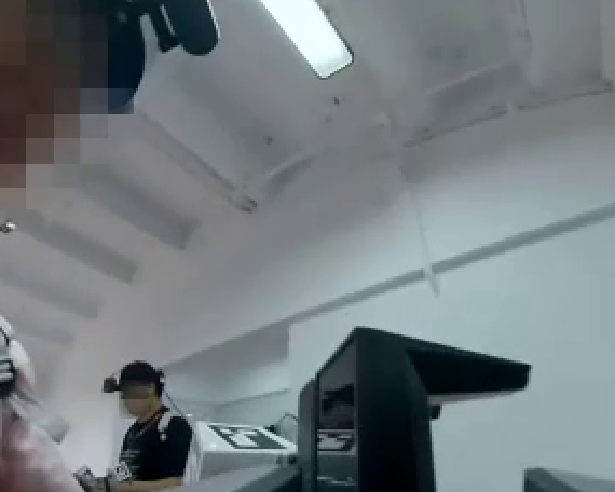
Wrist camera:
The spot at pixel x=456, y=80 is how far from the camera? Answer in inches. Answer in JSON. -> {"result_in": 69.8}
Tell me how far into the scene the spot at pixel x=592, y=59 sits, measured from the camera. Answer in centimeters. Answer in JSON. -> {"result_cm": 141.9}
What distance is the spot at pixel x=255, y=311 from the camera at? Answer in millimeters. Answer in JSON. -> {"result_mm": 2390}
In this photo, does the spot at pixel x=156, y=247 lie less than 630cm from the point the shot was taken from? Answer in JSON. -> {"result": true}
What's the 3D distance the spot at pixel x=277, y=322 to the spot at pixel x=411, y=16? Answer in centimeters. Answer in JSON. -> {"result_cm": 206.4}
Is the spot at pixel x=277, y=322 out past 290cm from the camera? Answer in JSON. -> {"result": false}
